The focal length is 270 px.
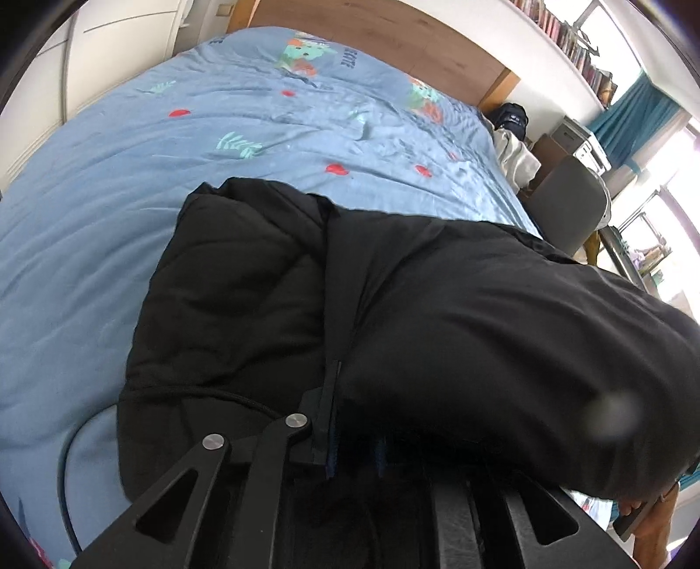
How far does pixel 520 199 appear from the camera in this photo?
122.7 cm

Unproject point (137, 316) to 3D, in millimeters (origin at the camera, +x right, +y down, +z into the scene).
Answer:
(-187, 15, 177)

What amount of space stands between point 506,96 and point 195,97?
1.55 metres

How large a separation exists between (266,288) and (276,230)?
4.7cm

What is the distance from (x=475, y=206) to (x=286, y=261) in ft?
1.83

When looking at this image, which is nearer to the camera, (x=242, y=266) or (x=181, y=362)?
(x=181, y=362)

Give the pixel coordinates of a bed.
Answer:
(88, 219)

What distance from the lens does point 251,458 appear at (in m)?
0.06

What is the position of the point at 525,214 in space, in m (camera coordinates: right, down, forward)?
(0.639, -0.316, 0.829)

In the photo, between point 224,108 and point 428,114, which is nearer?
point 224,108

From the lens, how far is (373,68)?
0.83m

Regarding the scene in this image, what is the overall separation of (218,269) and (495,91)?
168.7cm

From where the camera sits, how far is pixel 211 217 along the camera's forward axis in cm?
17.0

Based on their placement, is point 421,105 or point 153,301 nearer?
point 153,301

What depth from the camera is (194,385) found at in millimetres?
120

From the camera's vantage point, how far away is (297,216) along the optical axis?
19.1 centimetres

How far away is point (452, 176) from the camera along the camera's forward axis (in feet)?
2.01

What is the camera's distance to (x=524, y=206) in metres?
1.20
